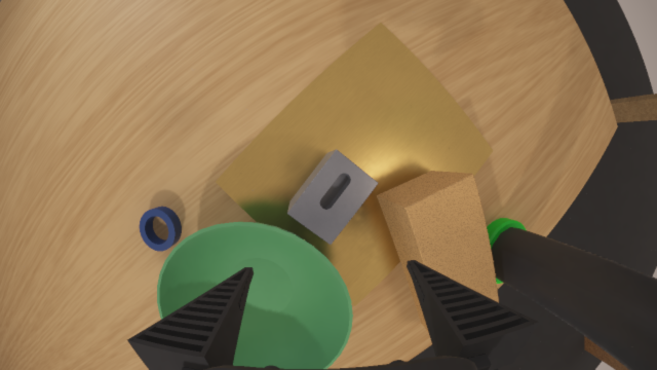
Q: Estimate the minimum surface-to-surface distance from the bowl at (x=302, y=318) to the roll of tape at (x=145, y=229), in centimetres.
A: 3 centimeters.
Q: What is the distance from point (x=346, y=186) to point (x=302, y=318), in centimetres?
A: 17 centimeters.
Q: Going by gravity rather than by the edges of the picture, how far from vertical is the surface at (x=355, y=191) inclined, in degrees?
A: 90 deg.
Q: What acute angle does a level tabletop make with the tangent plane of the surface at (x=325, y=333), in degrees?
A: 64 deg.
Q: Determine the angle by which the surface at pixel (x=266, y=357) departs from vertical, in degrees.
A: 31 deg.
